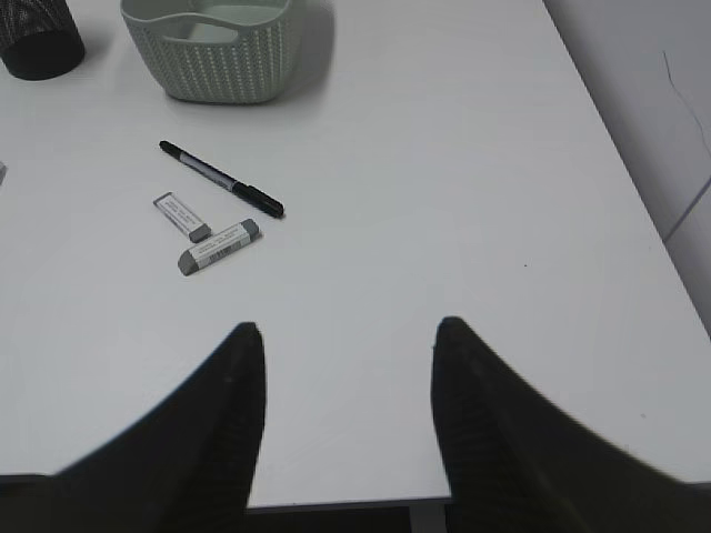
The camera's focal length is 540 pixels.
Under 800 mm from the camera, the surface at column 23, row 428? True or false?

true

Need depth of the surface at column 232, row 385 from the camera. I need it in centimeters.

approx. 9.1 cm

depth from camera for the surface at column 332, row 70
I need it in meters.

approx. 0.561 m

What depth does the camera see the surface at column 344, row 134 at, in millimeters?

approx. 503 mm

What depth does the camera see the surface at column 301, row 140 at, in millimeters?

approx. 497 mm

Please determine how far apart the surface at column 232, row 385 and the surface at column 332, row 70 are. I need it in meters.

approx. 0.512 m

